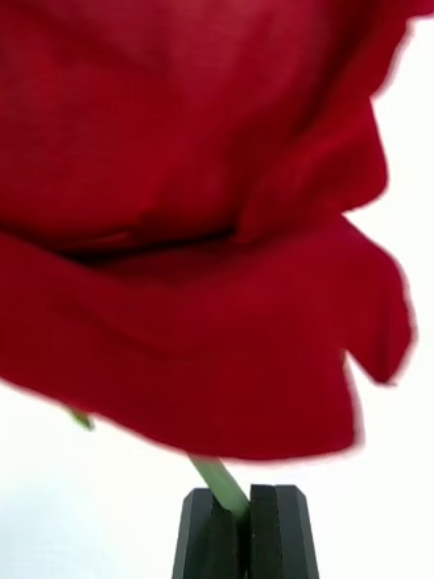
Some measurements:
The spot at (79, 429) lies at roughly 11.6in from the camera.
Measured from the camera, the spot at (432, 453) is 11.2in away.
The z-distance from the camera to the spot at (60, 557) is 12.6in.
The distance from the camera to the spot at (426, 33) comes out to 8.8in.
